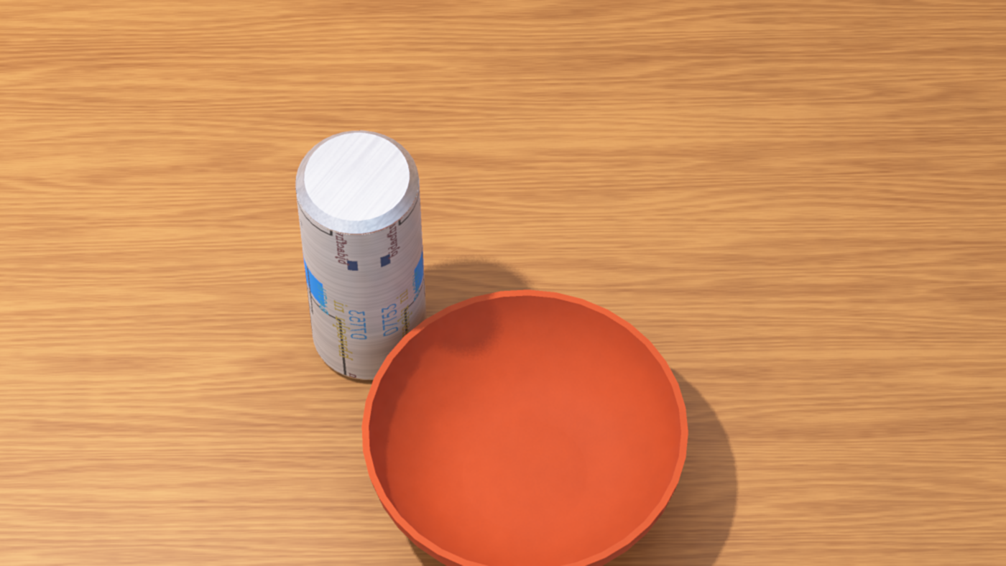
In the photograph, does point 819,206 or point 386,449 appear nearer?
point 386,449

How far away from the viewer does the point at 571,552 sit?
1415 millimetres

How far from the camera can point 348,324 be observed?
142.7 cm

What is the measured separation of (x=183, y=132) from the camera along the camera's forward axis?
5.070 feet

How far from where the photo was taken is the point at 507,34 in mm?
1574

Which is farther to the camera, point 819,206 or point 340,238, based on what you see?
point 819,206

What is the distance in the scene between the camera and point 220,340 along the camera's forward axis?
4.872 feet

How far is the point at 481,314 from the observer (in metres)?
1.448

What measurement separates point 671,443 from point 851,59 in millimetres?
251

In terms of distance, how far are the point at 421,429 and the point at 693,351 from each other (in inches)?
5.28

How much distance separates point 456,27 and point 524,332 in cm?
19.4

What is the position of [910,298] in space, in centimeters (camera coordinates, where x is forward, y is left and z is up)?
(149.4, -19.0, -0.7)

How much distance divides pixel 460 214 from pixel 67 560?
25.2 centimetres

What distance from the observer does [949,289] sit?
1496mm

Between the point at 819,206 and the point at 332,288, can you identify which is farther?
the point at 819,206

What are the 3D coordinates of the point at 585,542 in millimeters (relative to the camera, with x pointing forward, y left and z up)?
(1419, -37, -115)

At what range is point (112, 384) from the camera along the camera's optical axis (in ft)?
4.832

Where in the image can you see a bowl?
(524, 432)
